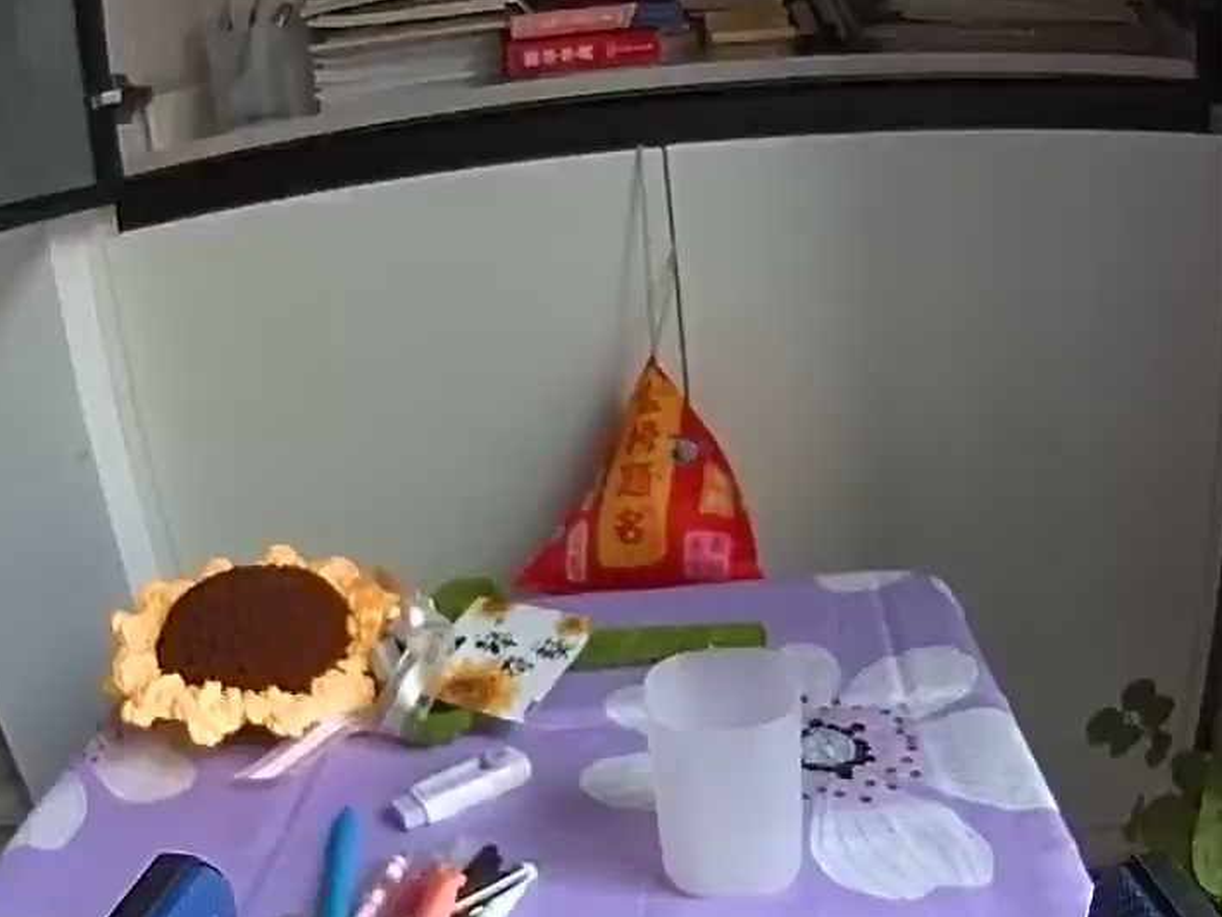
Using clock directions with 12 straight ahead, is the crocheted sunflower @ (x=268, y=643) nearer 3 o'clock or 9 o'clock for someone in front of the camera facing it? 3 o'clock
From which side of the photo should a sideways-moving cover start so that the blue pen @ (x=345, y=823) stays visible longer than the frosted plastic cup @ (x=719, y=798), right or left? right
If this image loads line by line from the top down, which of the crocheted sunflower @ (x=268, y=643) or the frosted plastic cup @ (x=719, y=798) appears on screen first? the crocheted sunflower
Would the red pouch @ (x=660, y=519) need a longer hook than the blue pen @ (x=345, y=823) to pull it in to the camera? yes
Which should a helper touch first if told to work through the objects from left to right in this photo, the blue pen @ (x=345, y=823) or the frosted plastic cup @ (x=719, y=798)? the blue pen
If someone looked at this image through the back of the sheet, on which side of the crocheted sunflower @ (x=268, y=643) would they see the red pouch @ (x=660, y=519), left or right? left
